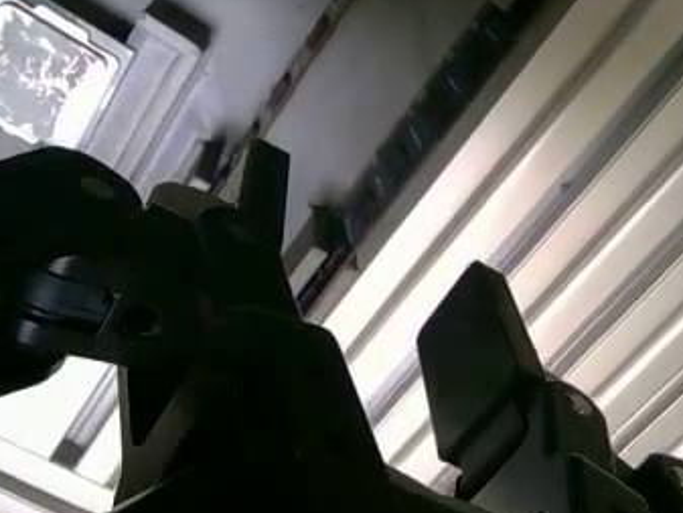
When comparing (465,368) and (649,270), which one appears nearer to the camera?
(465,368)

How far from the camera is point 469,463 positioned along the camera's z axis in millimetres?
122

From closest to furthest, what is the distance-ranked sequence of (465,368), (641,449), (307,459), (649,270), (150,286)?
(307,459) → (150,286) → (465,368) → (649,270) → (641,449)

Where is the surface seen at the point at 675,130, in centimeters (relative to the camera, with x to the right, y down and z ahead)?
(9.6, -3.6, 22.9)

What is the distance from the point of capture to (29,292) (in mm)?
93

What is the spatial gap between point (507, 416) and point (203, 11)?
136 mm

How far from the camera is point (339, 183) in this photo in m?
0.225

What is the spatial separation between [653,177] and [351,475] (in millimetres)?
189

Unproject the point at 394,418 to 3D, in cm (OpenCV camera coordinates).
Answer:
(1.8, 5.6, 27.6)

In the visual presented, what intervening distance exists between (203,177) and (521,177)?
92 millimetres

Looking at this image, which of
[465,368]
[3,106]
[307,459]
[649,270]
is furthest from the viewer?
[649,270]

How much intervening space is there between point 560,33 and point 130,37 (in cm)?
11.3

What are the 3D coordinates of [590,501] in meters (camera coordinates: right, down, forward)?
(0.028, 0.028, 0.090)

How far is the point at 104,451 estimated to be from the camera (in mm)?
281

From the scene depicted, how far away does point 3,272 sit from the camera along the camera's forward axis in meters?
0.087

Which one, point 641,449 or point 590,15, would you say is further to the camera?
point 641,449

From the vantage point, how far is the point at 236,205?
0.126 m

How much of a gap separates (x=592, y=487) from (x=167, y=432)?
5.0 centimetres

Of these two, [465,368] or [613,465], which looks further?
[465,368]

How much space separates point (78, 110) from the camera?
0.205 m

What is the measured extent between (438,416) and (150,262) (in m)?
0.060

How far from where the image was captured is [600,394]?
27.2 cm

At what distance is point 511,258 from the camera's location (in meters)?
0.248
